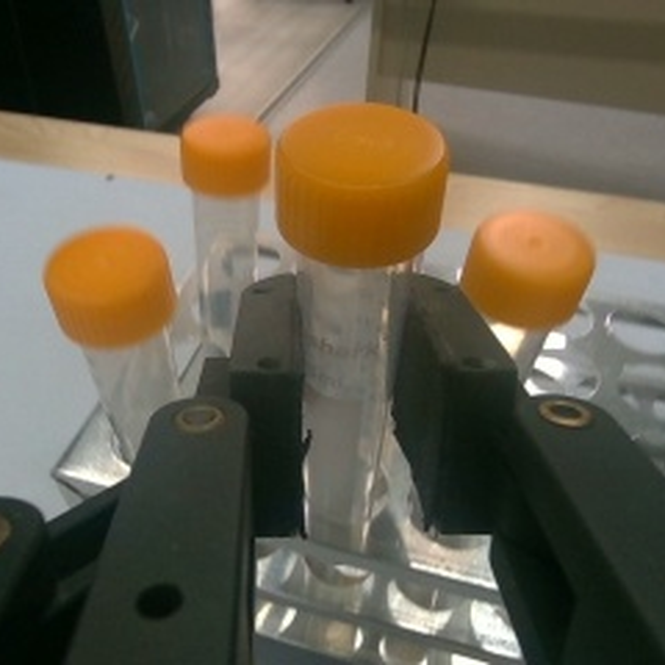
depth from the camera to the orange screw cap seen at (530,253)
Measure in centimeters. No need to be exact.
10 centimeters.
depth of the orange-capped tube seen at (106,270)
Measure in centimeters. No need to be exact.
10 centimeters.
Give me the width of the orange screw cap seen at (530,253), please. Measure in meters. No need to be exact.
0.02 meters.
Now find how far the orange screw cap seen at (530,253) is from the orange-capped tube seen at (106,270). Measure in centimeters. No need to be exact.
7 centimeters.
